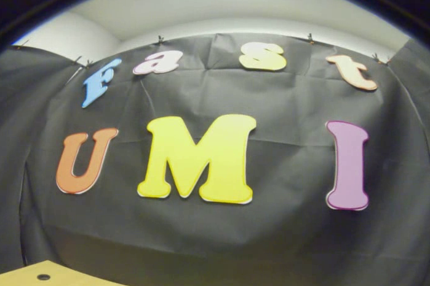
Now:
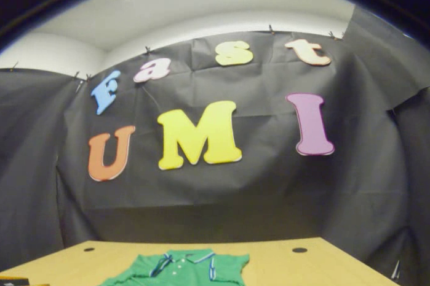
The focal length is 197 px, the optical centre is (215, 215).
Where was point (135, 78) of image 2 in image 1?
[135, 70]
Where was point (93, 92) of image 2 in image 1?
[86, 80]
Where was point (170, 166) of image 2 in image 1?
[152, 193]
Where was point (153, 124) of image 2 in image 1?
[141, 131]
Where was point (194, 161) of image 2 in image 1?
[184, 192]
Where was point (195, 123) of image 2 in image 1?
[196, 138]
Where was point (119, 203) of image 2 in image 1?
[83, 229]
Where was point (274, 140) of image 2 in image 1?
[299, 183]
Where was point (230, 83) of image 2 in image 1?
[251, 92]
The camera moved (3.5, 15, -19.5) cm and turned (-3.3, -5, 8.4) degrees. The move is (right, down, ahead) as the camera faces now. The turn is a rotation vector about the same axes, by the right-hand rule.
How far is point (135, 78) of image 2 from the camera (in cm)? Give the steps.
In image 1: (135, 70)
Lens distortion: too large to triangulate
Depth by eye ≈ 79.2 cm
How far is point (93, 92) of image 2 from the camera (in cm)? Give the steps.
In image 1: (86, 80)
Lens distortion: too large to triangulate
Depth by eye ≈ 85.5 cm
